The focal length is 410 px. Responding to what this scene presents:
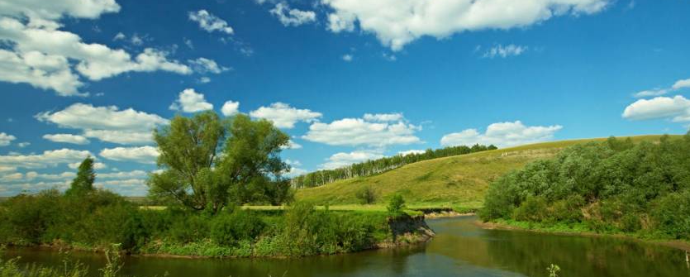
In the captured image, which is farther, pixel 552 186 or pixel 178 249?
pixel 552 186

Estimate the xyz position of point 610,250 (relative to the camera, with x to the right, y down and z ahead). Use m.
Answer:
(24.37, 10.25, 37.59)

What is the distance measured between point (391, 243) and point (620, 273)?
1950 cm

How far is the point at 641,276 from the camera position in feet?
85.2

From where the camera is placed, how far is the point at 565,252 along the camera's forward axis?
3690 cm

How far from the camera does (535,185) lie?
61.5 meters

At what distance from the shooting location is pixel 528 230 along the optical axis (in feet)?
190

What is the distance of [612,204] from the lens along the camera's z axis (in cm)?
4929

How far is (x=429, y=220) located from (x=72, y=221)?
189ft

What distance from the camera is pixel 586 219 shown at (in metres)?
53.2

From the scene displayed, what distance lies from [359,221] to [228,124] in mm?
17719

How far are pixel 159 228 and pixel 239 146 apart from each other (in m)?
10.4

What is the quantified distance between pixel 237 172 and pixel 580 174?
4466cm

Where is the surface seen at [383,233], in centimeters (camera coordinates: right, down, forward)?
(377, 946, 4068)

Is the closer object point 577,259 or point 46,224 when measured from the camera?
point 577,259

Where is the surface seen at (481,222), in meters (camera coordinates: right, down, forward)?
(23.65, 14.48, 70.90)

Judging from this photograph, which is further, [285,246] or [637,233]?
[637,233]

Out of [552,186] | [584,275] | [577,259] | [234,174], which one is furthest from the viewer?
[552,186]

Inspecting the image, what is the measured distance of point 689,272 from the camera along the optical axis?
26675mm

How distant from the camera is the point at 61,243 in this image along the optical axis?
41474mm

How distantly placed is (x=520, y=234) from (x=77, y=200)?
52382 mm

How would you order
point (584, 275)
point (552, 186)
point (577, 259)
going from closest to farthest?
point (584, 275) < point (577, 259) < point (552, 186)

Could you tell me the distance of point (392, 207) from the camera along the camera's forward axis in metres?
44.5
